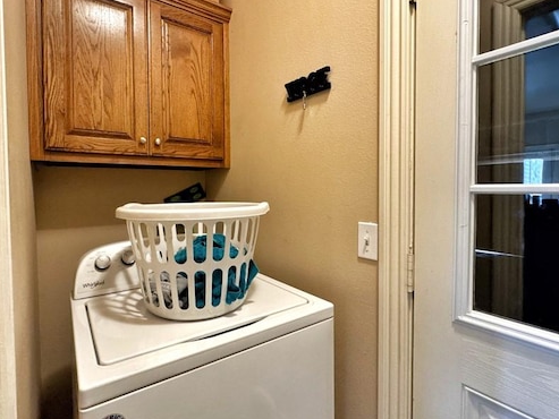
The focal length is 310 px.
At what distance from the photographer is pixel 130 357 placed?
632 millimetres

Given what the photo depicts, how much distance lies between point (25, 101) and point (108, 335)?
0.73 metres

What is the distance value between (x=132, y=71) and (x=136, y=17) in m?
0.22

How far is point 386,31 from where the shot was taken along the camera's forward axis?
0.90 metres

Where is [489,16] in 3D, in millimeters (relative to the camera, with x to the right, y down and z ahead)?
(509, -477, 791)

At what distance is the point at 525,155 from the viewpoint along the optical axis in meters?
0.76

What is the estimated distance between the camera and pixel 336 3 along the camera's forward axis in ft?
3.35

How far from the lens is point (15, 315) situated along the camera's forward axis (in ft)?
1.68

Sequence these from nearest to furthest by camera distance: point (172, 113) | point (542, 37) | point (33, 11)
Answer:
1. point (542, 37)
2. point (33, 11)
3. point (172, 113)

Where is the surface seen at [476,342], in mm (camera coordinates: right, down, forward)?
(483, 329, 835)

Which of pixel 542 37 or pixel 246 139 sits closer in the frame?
pixel 542 37

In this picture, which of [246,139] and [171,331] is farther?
[246,139]

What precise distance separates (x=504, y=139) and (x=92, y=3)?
1.40 metres

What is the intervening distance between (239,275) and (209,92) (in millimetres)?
935

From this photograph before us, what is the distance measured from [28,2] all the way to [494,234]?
1543 mm

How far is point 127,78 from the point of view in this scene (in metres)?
1.14

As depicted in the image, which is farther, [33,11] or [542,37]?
[33,11]

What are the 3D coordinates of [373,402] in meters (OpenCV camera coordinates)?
(0.29, 0.60, 1.03)

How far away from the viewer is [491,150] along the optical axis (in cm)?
81

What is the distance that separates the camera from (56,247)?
1.26 m

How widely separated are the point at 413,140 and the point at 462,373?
0.62 m

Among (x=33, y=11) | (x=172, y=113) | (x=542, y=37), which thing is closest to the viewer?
(x=542, y=37)

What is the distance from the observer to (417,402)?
95 centimetres
